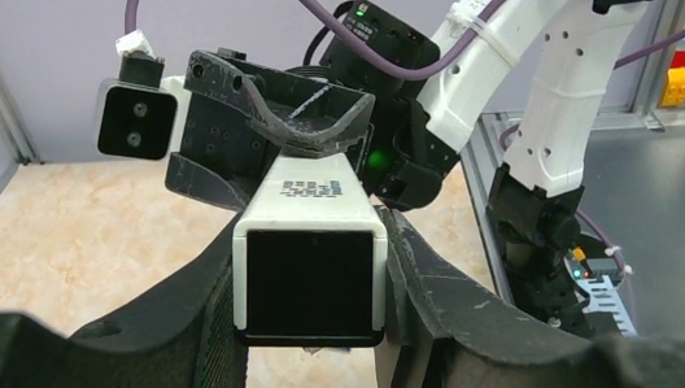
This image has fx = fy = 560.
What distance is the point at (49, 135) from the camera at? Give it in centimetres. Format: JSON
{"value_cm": 92.9}
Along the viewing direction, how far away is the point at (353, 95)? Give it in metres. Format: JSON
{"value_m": 0.286}
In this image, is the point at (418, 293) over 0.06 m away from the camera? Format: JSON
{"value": true}
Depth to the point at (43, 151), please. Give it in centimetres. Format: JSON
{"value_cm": 95.2}
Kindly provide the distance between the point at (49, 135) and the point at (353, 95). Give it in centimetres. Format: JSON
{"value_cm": 82.0}
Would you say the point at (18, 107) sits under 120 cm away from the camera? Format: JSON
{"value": true}
